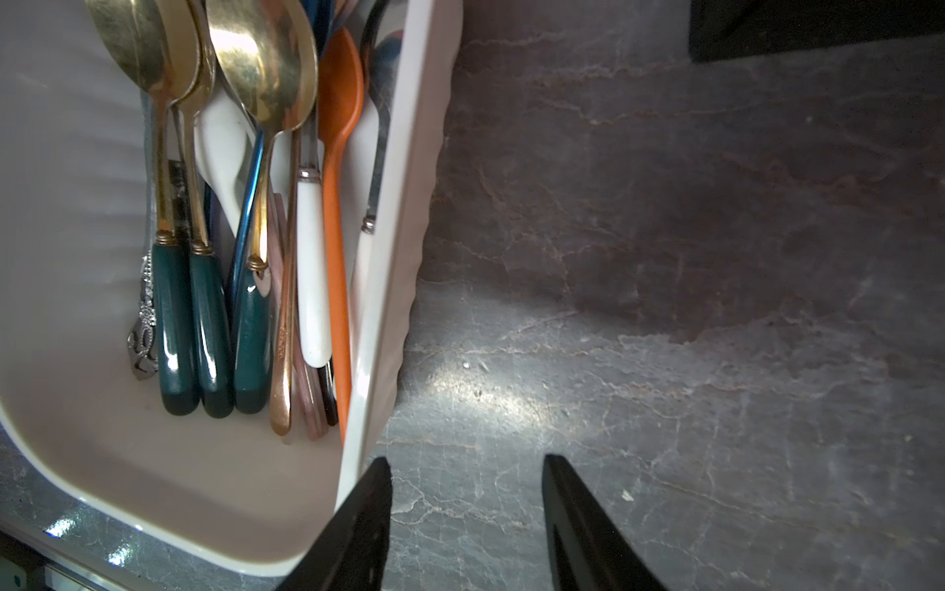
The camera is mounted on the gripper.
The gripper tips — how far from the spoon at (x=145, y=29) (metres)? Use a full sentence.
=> Measured from the fingertips, the spoon at (x=145, y=29) is 0.189 m away.
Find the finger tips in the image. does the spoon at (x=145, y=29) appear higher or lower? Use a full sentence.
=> The spoon at (x=145, y=29) is higher in the image.
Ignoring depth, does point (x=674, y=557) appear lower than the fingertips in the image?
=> Yes.
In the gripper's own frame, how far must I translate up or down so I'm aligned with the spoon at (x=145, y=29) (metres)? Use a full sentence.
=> The TCP, moving up or down in gripper coordinates to center on the spoon at (x=145, y=29), needs to go 0.114 m up.
